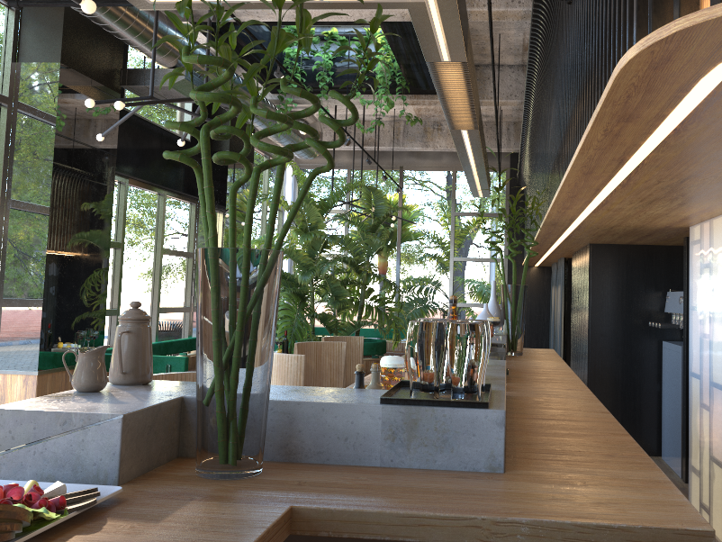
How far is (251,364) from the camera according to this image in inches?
72.8

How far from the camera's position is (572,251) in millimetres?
9150

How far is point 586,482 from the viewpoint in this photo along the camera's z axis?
187 centimetres

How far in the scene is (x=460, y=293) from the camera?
1424 centimetres

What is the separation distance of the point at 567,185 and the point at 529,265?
384 inches

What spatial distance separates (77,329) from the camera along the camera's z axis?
7183mm

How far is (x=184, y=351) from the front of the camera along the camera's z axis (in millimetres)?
10073

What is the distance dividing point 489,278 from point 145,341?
479 inches

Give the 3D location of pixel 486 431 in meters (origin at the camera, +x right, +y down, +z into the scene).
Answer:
(0.31, 0.39, 1.97)

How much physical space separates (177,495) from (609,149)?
1919 millimetres

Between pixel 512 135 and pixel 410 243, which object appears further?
pixel 410 243

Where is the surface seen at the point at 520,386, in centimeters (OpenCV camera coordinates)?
(77, 56, 383)

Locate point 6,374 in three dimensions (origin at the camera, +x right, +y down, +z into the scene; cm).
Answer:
(-279, 80, 666)

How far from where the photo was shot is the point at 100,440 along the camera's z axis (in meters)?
1.80

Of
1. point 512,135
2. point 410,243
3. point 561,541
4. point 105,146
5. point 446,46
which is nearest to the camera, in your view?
point 561,541

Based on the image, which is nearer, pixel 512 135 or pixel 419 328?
pixel 419 328

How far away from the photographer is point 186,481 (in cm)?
184

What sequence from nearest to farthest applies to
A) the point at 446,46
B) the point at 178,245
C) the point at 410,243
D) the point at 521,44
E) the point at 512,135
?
the point at 446,46 < the point at 521,44 < the point at 178,245 < the point at 512,135 < the point at 410,243

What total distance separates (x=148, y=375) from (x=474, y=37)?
7.54 m

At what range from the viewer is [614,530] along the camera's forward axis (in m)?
1.53

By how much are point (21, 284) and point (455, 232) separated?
8.82 m

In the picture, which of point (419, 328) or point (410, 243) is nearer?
point (419, 328)

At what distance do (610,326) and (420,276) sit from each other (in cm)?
688
